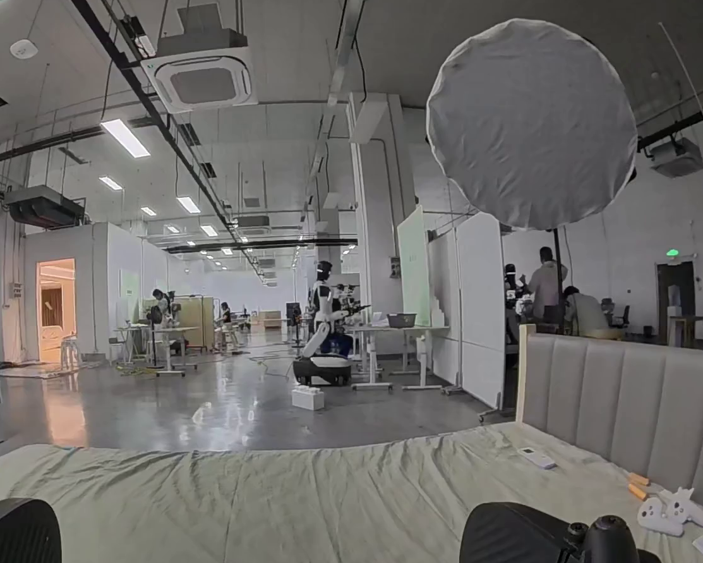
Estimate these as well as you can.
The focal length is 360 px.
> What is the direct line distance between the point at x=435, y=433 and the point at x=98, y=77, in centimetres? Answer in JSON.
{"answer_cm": 691.3}
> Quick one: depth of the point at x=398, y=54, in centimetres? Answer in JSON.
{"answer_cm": 539.7}
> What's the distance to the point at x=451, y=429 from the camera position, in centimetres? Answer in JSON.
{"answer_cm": 259.7}
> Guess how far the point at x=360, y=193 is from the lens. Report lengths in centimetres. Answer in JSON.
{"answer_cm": 656.5}
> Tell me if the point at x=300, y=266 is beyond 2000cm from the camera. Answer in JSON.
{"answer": false}
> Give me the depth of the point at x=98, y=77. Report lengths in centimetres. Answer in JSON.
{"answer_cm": 444.3}
